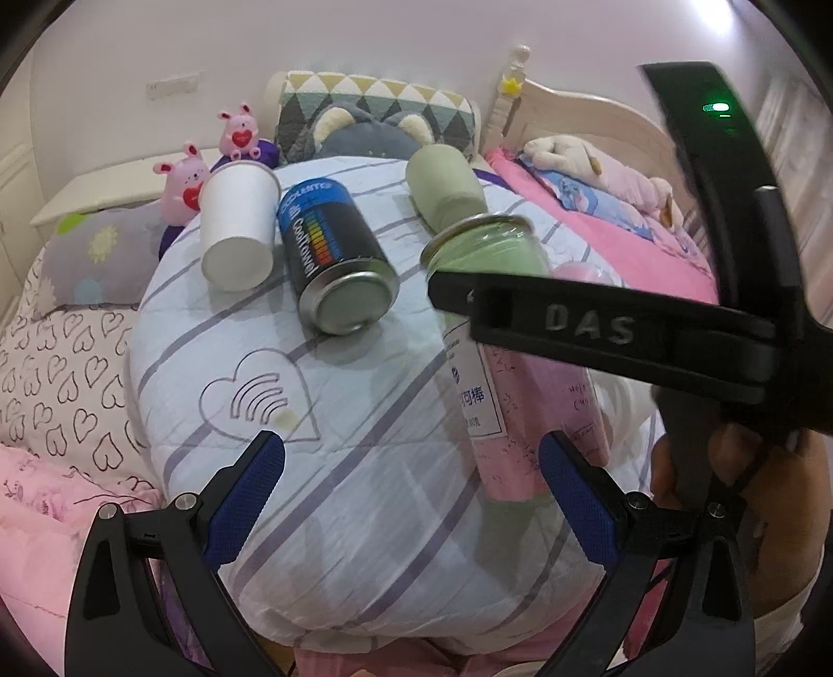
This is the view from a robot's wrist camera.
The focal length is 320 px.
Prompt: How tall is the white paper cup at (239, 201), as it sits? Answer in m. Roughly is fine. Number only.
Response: 0.06

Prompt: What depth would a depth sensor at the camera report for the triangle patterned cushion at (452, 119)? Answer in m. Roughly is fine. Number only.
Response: 0.89

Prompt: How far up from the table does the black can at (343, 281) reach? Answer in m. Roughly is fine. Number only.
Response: 0.06

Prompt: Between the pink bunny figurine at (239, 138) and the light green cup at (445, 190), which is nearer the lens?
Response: light green cup

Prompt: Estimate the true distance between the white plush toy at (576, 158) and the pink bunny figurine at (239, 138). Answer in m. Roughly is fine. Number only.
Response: 1.15

